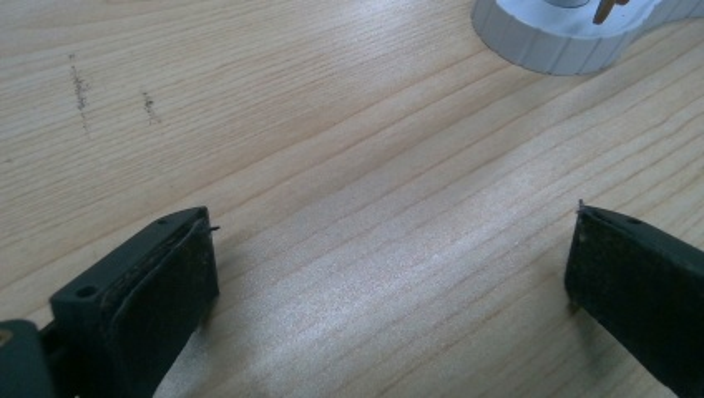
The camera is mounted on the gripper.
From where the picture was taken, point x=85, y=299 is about 5.0 cm away.
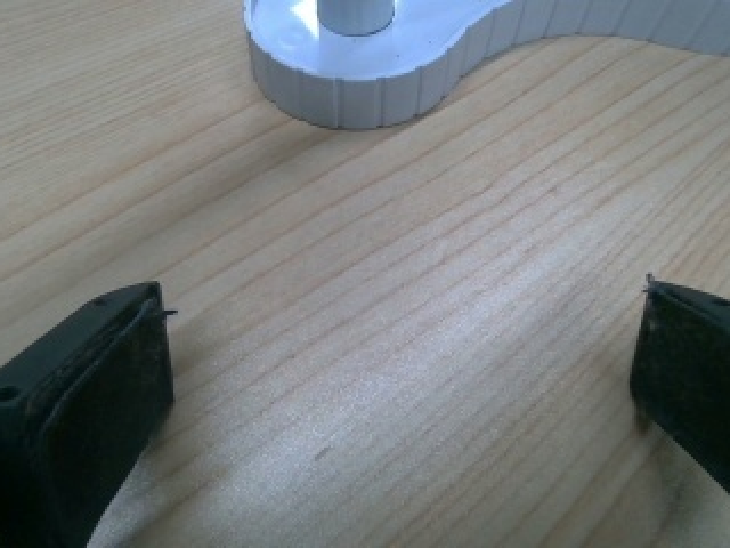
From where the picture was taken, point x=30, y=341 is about 9.9 cm away.
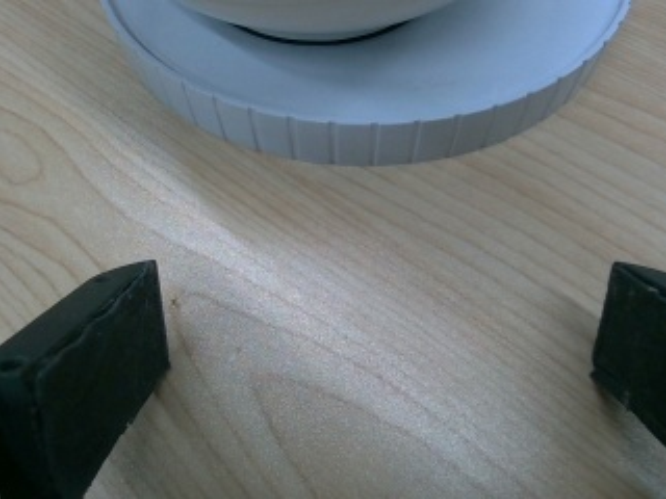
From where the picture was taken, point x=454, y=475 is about 8.5 cm away.
